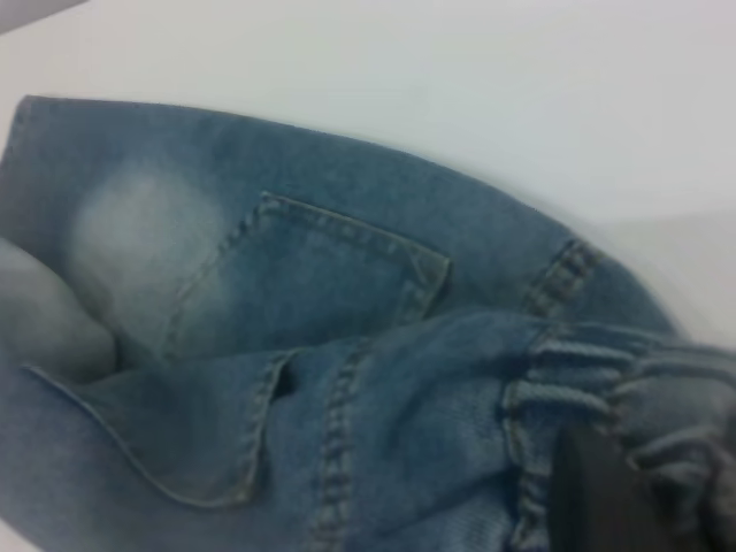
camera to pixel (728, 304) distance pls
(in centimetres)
18.7 centimetres.
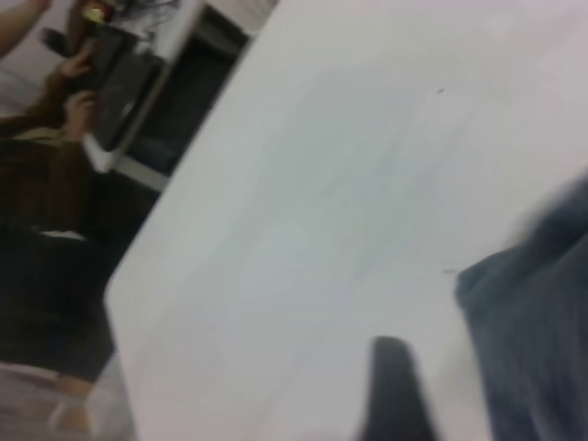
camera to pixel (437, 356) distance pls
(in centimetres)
31.8 centimetres.
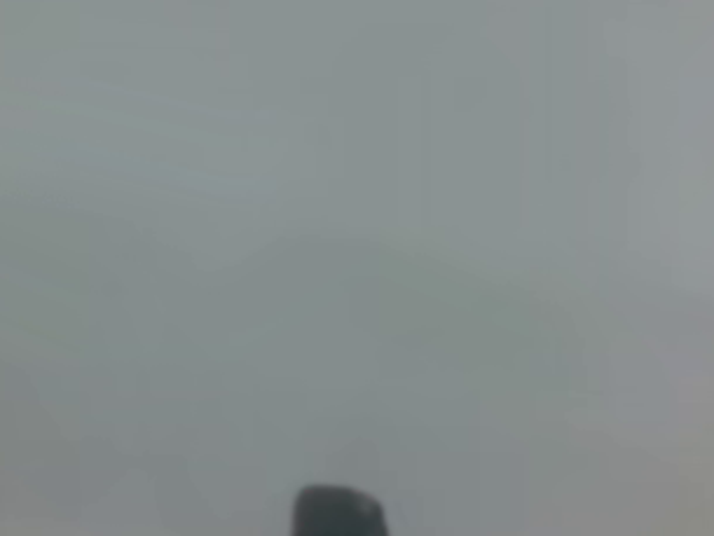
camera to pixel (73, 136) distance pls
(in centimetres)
48.2 centimetres.
